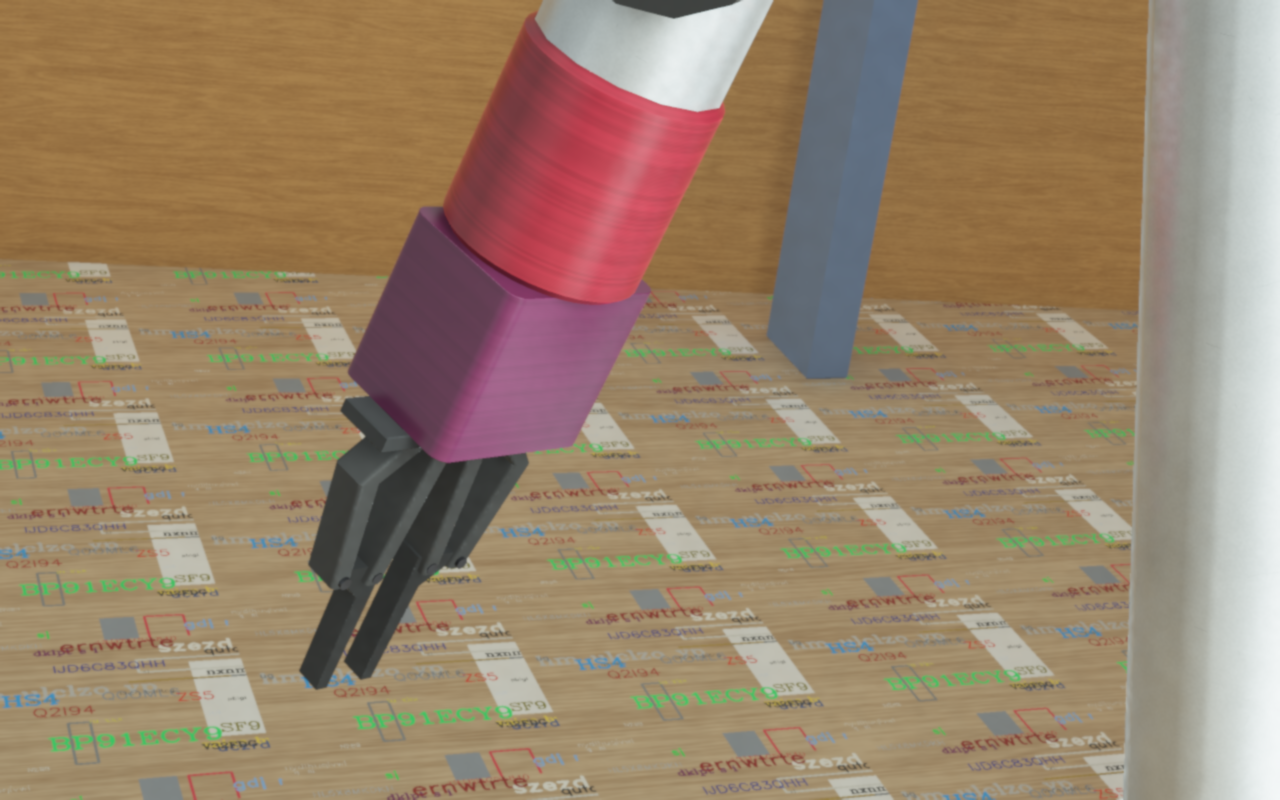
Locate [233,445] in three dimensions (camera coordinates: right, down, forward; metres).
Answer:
(-0.607, 0.068, 3.340)

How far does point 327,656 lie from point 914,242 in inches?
139.50

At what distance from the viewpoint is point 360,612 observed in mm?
776

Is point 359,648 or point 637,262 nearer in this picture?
point 637,262

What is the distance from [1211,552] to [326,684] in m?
0.327

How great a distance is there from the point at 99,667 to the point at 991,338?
6.548 ft

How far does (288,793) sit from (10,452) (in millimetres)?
920

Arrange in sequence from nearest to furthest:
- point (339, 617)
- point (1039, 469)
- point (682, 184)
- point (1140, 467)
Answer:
point (1140, 467)
point (682, 184)
point (339, 617)
point (1039, 469)

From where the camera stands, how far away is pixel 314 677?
2.584 feet

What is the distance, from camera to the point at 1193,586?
0.619 metres

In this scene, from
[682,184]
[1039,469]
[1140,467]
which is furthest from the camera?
[1039,469]

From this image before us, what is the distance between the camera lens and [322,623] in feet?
2.564

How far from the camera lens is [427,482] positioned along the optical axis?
0.749 m

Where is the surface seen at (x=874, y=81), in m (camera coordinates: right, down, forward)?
(0.384, -0.521, 3.660)

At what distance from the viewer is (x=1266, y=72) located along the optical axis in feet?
1.855

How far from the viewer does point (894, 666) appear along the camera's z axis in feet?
9.854

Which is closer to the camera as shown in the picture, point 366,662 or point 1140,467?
point 1140,467

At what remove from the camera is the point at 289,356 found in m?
3.664

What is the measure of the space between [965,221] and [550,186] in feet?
11.942

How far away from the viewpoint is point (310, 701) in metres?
2.733

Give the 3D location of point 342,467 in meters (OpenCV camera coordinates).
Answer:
(-0.097, 0.022, 0.731)

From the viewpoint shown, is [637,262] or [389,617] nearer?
[637,262]

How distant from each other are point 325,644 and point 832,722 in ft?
6.973
